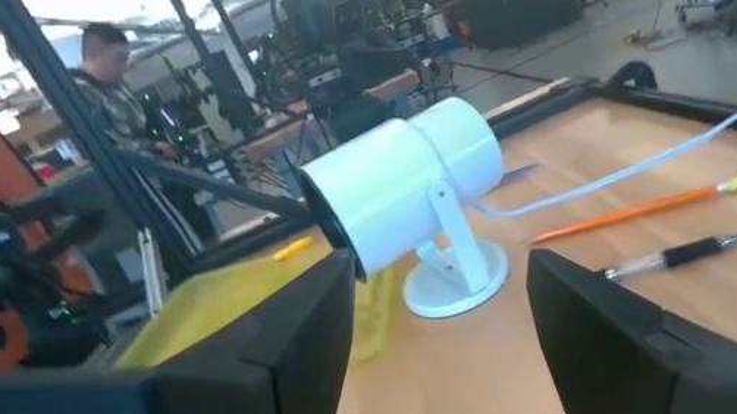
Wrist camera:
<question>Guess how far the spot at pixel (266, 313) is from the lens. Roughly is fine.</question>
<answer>Roughly 7 cm.</answer>
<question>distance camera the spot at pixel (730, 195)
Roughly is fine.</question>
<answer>Around 37 cm.</answer>
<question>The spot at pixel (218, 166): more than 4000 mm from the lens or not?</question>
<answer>no</answer>
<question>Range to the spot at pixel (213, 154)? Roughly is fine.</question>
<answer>Its depth is about 217 cm.</answer>
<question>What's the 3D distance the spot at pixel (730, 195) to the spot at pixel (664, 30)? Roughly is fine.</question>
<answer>Roughly 401 cm in a straight line.</answer>
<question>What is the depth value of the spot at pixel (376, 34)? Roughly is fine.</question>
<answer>Approximately 56 cm.</answer>
